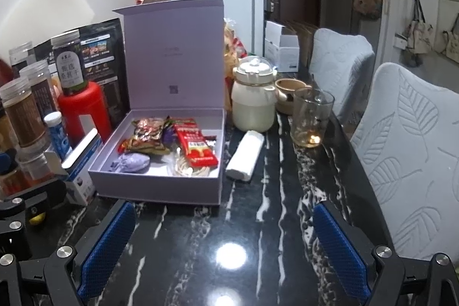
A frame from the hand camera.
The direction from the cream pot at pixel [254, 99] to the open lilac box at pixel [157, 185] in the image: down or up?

down

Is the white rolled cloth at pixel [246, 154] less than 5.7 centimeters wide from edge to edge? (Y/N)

Y

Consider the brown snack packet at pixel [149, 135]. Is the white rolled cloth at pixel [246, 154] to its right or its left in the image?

right

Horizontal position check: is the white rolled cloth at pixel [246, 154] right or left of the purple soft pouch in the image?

right

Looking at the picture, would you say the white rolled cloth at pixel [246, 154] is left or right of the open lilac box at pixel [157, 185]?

right

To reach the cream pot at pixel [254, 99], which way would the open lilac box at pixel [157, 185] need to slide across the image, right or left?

right

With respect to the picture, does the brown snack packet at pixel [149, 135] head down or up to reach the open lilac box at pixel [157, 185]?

down

